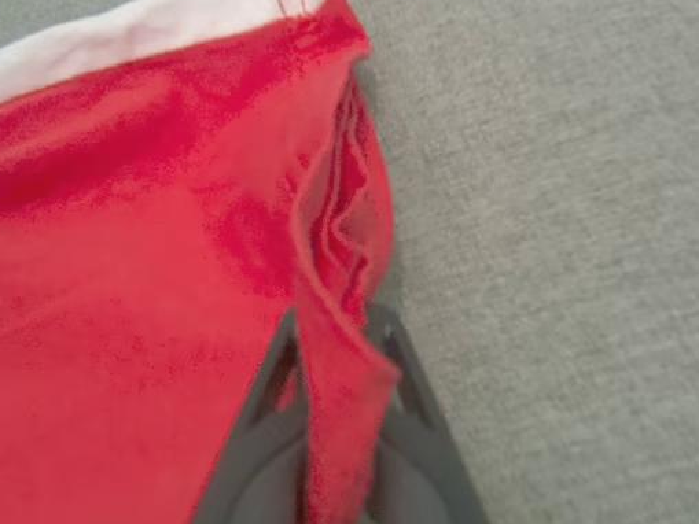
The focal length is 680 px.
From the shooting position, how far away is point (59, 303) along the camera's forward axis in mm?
153

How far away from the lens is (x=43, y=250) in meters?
0.164

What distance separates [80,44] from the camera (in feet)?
0.662

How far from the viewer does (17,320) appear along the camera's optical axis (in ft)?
0.505

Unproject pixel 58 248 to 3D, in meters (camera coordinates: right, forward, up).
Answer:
(-0.071, 0.163, 0.003)

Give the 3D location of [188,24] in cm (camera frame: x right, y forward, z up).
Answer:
(-4.7, 19.9, 7.0)

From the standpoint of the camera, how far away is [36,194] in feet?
0.577

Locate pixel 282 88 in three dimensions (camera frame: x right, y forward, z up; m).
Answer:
(-0.017, 0.175, 0.045)

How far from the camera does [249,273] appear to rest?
142 mm

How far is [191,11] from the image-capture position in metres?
0.201

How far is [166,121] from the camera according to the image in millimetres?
180

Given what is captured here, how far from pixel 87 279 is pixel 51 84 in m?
0.072

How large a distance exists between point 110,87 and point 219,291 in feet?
0.266

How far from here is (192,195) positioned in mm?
164

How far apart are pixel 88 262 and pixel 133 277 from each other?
0.015 metres
